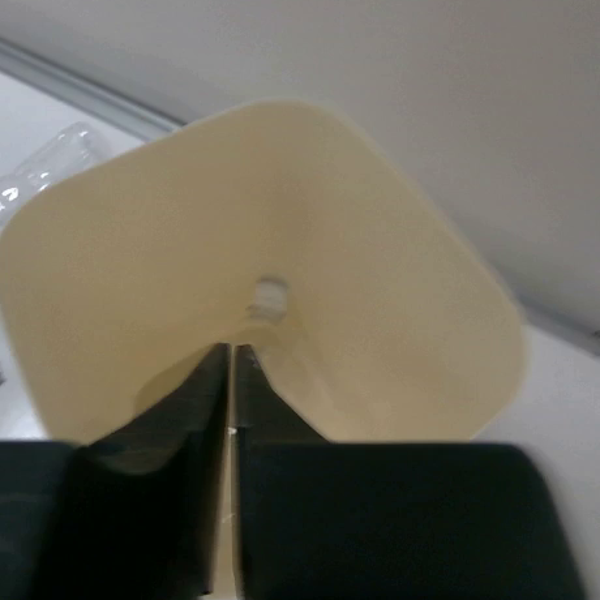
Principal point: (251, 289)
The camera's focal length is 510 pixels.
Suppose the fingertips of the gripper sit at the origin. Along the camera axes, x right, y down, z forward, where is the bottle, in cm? 1.9, -1.2, 27.2
